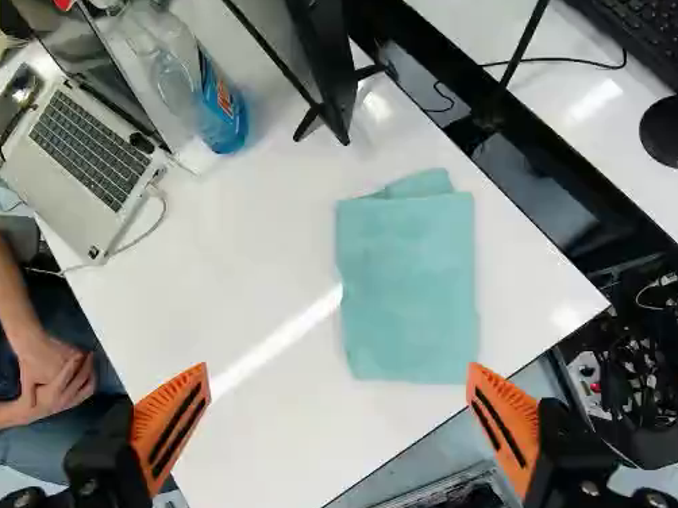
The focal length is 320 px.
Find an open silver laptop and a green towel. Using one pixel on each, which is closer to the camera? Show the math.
Open silver laptop: pixel (92, 158), depth: about 54.9 cm
Green towel: pixel (408, 288), depth: about 40.3 cm
Comparison: 40.3 < 54.9
Closer: green towel
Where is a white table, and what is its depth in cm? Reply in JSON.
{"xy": [246, 251], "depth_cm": 48.2}
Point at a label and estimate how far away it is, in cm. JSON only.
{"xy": [215, 87], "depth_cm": 41.7}
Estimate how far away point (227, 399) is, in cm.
46.6
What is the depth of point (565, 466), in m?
0.108
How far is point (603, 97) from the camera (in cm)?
38.5
